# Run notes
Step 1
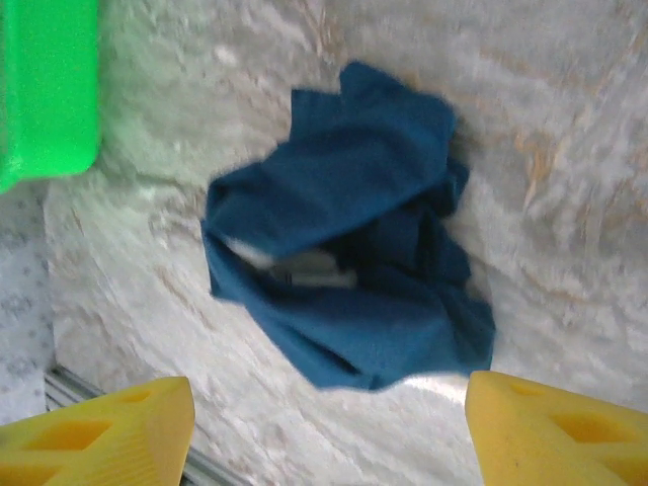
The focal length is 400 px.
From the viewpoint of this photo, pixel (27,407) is 0.72 m away.
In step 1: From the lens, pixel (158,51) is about 0.43 m away.
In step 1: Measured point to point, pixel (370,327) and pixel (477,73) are 0.18 m apart.
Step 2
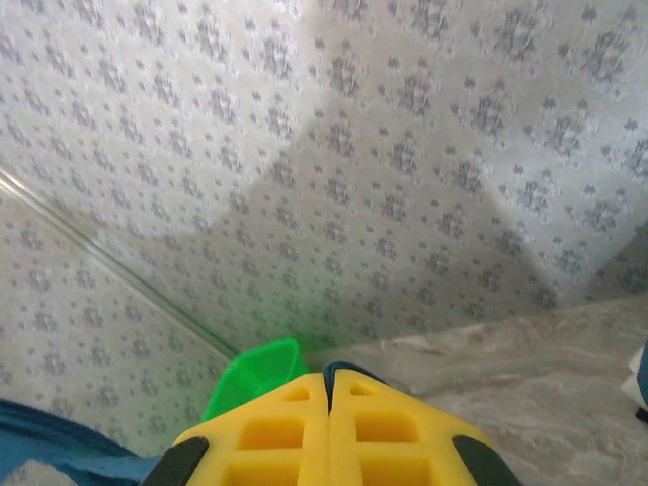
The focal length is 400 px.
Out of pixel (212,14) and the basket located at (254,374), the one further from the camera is the basket located at (254,374).
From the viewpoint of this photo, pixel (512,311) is 0.66 m away.
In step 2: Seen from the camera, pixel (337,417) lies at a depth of 0.07 m.
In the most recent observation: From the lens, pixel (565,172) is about 0.47 m away.
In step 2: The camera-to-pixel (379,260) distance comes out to 0.67 m.
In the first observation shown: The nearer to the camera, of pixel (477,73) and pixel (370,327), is pixel (370,327).
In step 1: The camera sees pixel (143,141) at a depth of 0.47 m.
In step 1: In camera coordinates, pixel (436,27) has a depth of 0.26 m.
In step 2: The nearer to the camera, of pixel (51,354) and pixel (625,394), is pixel (625,394).
